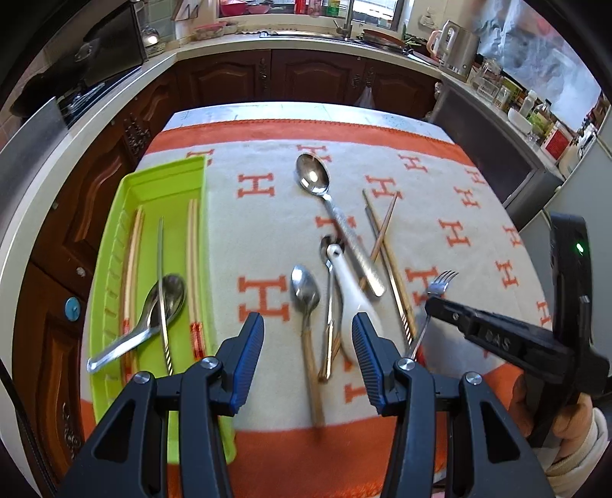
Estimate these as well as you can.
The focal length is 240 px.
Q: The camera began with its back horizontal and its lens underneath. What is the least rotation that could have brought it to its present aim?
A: 33°
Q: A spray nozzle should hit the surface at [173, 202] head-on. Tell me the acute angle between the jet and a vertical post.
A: 2°
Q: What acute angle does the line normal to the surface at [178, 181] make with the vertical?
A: 80°
